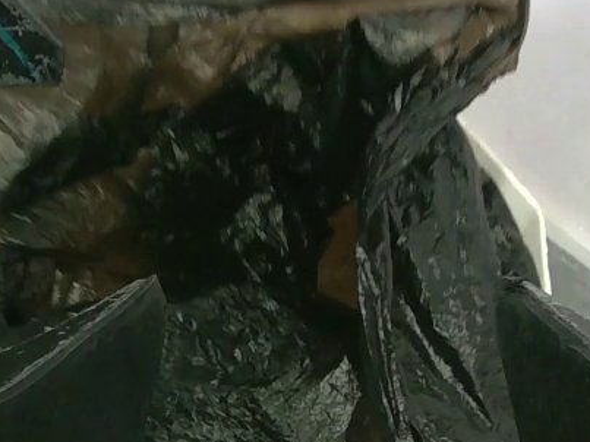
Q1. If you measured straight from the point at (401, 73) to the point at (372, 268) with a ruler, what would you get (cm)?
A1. 6.9 cm

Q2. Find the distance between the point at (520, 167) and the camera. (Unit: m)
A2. 0.620 m

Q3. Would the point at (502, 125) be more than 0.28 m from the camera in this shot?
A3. yes

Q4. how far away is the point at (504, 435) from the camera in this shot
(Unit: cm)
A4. 21.8 cm

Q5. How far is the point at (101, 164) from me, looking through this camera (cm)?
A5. 25.0 cm

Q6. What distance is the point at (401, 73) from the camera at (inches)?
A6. 8.6 in

